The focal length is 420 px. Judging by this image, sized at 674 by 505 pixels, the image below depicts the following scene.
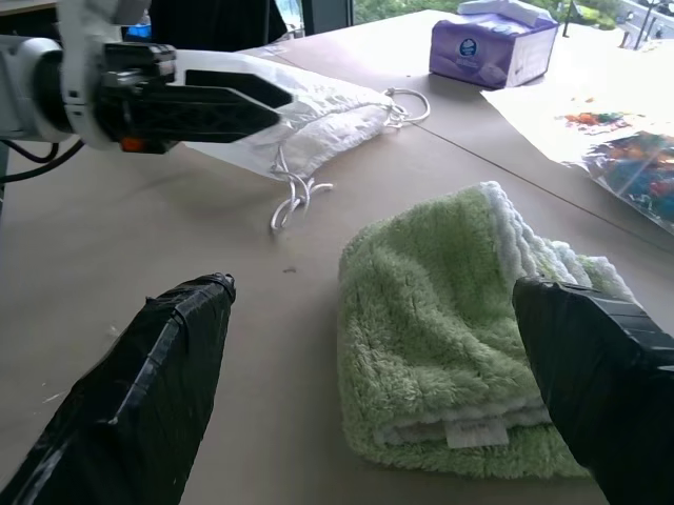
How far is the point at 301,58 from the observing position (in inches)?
24.89

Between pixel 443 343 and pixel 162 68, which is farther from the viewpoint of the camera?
pixel 162 68

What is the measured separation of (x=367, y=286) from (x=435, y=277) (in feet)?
0.105

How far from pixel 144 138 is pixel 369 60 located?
451 millimetres

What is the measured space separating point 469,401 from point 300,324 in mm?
106

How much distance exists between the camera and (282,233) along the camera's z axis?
0.294m

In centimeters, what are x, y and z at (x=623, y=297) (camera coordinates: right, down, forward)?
(15.0, 2.2, 20.7)

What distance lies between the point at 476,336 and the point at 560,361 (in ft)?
0.295

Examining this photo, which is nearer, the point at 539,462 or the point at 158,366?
the point at 158,366

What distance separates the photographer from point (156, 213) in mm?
324

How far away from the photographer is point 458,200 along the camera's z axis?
0.664ft

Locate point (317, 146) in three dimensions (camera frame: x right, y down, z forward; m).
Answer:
(-0.010, -0.091, 0.352)

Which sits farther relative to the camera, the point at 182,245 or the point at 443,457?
the point at 182,245

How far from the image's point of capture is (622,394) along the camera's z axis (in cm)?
6.3

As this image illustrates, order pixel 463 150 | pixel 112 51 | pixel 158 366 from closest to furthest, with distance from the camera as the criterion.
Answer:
1. pixel 158 366
2. pixel 112 51
3. pixel 463 150

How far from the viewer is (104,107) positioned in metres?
0.232

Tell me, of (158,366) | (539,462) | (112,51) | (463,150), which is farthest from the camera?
(463,150)

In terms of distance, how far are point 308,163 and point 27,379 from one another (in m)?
0.238

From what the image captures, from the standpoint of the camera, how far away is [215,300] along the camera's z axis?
0.087 metres

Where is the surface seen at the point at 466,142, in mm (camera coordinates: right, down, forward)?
(129, -105, 389)

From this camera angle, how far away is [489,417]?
0.501 feet

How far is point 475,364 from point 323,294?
4.41 inches

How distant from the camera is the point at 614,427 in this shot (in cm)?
6.4
